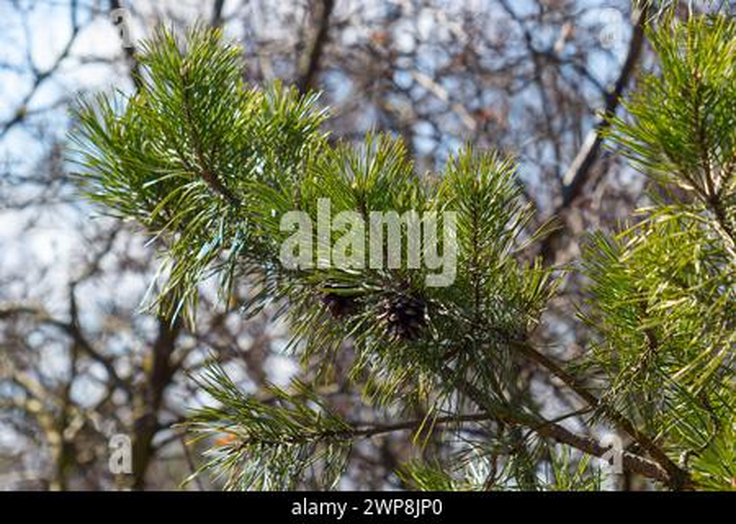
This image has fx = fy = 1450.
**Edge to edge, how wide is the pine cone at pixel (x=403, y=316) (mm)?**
approximately 39 millimeters

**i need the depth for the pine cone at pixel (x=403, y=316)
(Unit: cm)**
approximately 118.2 centimeters

